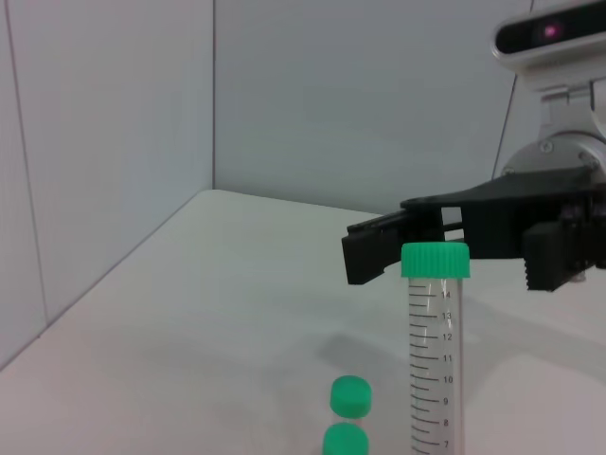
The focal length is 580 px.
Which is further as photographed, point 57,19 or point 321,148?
point 321,148

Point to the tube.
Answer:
[436,371]

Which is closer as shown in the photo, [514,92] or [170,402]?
[170,402]

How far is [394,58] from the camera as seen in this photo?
71.7 centimetres

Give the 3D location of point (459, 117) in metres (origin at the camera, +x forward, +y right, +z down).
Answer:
(0.730, 0.205, -0.142)

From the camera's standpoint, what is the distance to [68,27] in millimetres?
467

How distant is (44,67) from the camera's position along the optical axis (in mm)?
447

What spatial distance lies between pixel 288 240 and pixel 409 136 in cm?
21.5

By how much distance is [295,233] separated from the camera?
0.713 m

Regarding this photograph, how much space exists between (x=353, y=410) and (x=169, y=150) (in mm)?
478

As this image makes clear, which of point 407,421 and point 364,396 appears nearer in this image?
point 364,396

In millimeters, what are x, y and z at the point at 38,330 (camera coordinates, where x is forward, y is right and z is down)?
(495, -220, 86)

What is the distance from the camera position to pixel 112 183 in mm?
570

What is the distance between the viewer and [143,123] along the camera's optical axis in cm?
61.2

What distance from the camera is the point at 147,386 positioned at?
44.8 centimetres

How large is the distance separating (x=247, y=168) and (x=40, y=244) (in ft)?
1.248

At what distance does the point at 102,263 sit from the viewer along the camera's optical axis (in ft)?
1.905

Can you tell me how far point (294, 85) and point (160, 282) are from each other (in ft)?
1.065
